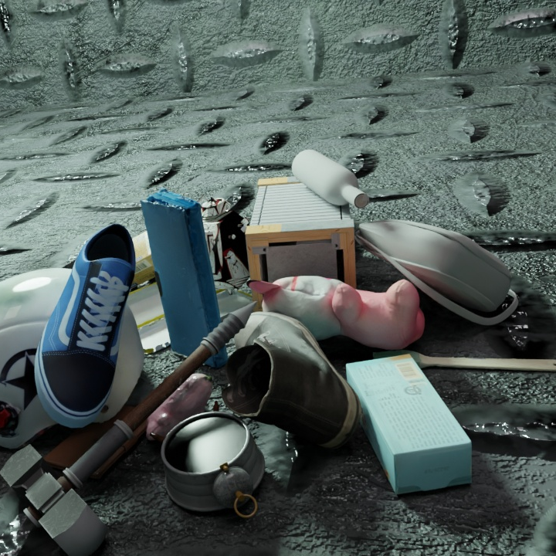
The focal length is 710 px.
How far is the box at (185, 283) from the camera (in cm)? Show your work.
Edge pixels: (160, 190), (192, 351)
Physical span ≈ 21.0 cm
Apparent span = √((192 - 160)² + (351 - 190)²) = 164 px
Depth = focal length × physical span / apparent span = 710 × 21.0 / 164 = 90.9 cm
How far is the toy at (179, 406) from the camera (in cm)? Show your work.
Edge pixels: (148, 439), (211, 378)
Physical span ≈ 9.8 cm
Apparent span = √((211 - 148)² + (439 - 378)²) = 88 px
Depth = focal length × physical span / apparent span = 710 × 9.8 / 88 = 79.1 cm
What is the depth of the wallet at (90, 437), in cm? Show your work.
Edge pixels: (54, 469), (134, 406)
Physical span ≈ 11.5 cm
Apparent span = √((134 - 54)² + (469 - 406)²) = 102 px
Depth = focal length × physical span / apparent span = 710 × 11.5 / 102 = 80.0 cm
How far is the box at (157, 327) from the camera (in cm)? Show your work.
Edge pixels: (144, 352), (250, 296)
Physical span ≈ 18.0 cm
Apparent span = √((250 - 144)² + (352 - 296)²) = 120 px
Depth = focal length × physical span / apparent span = 710 × 18.0 / 120 = 106.5 cm
